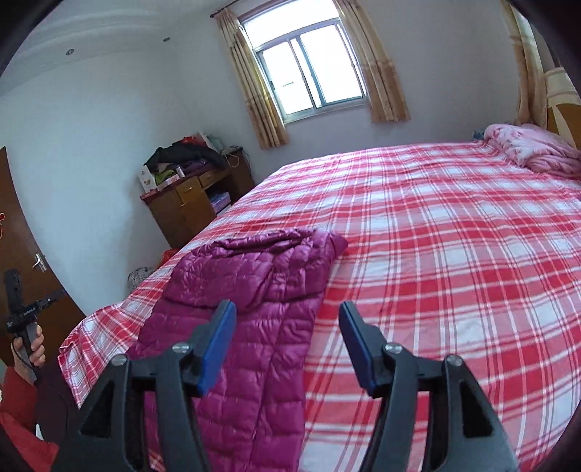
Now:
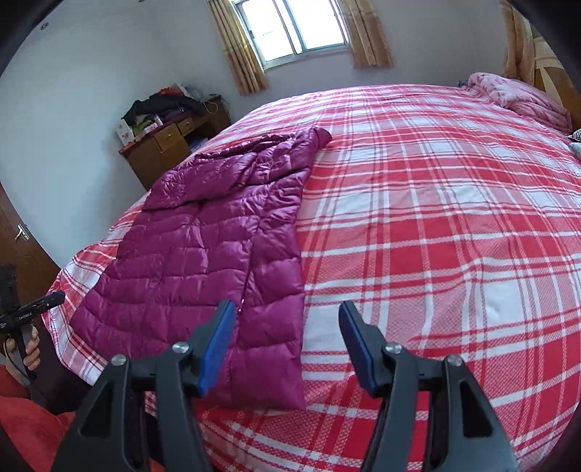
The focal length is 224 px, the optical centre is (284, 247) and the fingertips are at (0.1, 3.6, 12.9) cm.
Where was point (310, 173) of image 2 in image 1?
[323, 297]
